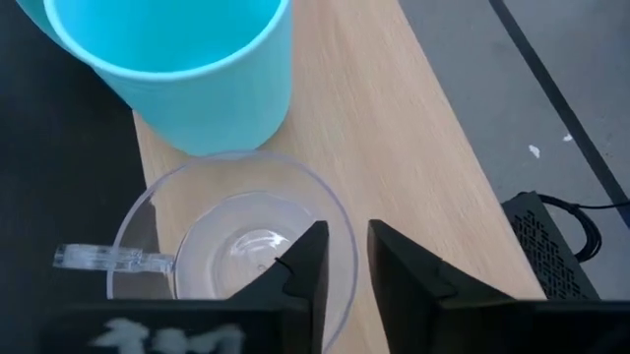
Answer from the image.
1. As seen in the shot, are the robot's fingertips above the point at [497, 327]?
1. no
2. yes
2
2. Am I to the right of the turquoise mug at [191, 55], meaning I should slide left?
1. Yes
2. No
1
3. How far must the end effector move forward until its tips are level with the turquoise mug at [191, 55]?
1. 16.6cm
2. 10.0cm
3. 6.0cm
2
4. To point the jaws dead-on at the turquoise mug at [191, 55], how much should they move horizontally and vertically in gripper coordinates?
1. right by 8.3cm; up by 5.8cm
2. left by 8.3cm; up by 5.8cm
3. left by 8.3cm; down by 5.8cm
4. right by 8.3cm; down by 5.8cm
2
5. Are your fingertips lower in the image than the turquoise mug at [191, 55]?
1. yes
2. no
1
